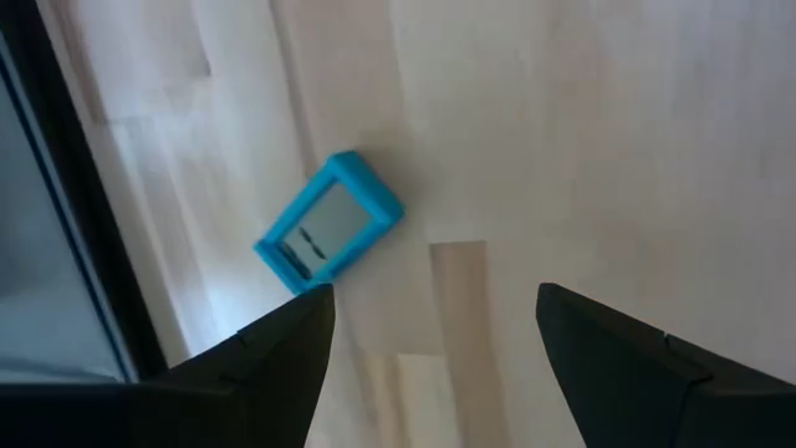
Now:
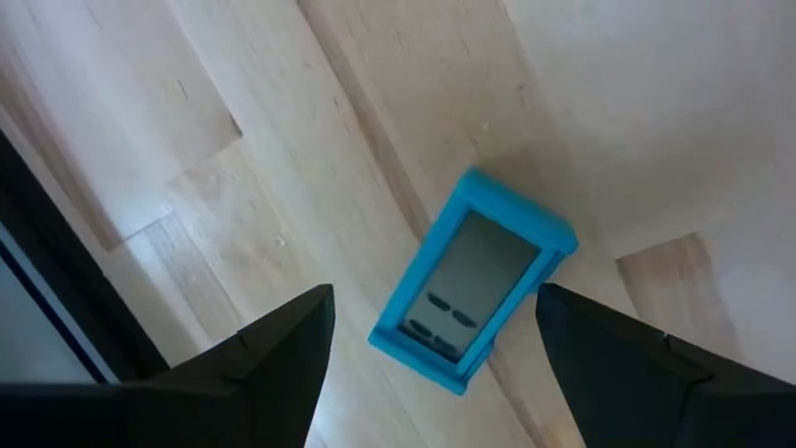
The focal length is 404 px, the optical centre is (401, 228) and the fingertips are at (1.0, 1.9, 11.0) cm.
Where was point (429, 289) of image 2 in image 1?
[301, 224]
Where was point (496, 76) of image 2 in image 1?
[381, 94]
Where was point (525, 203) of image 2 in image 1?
[376, 187]
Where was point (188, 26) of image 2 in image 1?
out of view
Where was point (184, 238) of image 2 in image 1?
[153, 139]
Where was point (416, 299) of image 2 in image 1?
[291, 229]
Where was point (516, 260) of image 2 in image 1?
[357, 222]
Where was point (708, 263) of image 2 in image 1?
[486, 266]
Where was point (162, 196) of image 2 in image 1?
[145, 99]
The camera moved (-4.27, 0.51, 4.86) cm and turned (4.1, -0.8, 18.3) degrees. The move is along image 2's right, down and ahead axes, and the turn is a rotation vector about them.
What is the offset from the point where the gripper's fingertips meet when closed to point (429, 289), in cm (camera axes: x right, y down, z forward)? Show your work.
Same point in image 1: (301, 224)
Lens distortion: small
With the camera's turn undone = (301, 224) rotated by (-4.1, 0.8, -18.3) degrees = (315, 283)
Disparity in x = 315 − 429 = -114 px
Pixels from centre = 315 − 401 = -86 px
Depth = (focal length × move right − pixels from centre × move ahead) ÷ disparity = (404 × (-4.27) − (-86) × 4.86) ÷ (-114) = (-1725.08 − (-417.96)) ÷ (-114) = -1307.12 ÷ (-114) = 11.5 cm
Right of the camera = (x − centre x) × depth ÷ focal length = (429 − 401) × 11.5 ÷ 404 = 0.8 cm
Down from the camera = (y − centre y) × depth ÷ focal length = (289 − 228) × 11.5 ÷ 404 = 1.7 cm
From the fingertips = (right, down, depth) − fingertips = (0.8, 1.7, 11.5) − (1.0, 1.9, 11.0) = (-0.2, -0.2, 0.5) cm
Would the fingertips close on that exact spot? maybe
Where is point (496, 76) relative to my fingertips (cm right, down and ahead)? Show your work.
Same point in image 1: (381, 94)
Lens distortion: small
With the camera's turn undone = (381, 94) rotated by (-4.1, 0.8, -18.3) degrees = (351, 137)
Disparity in x = 351 − 496 = -145 px
Pixels from centre = 351 − 401 = -50 px
Depth = (focal length × move right − pixels from centre × move ahead) ÷ disparity = (404 × (-4.27) − (-50) × 4.86) ÷ (-145) = (-1725.08 − (-243)) ÷ (-145) = -1482.08 ÷ (-145) = 10.2 cm
Right of the camera = (x − centre x) × depth ÷ focal length = (496 − 401) × 10.2 ÷ 404 = 2.4 cm
Down from the camera = (y − centre y) × depth ÷ focal length = (76 − 228) × 10.2 ÷ 404 = -3.8 cm
From the fingertips = (right, down, depth) − fingertips = (2.4, -3.8, 10.2) − (1.0, 1.9, 11.0) = (1.4, -5.7, -0.8) cm
Would the fingertips close on that exact spot? no
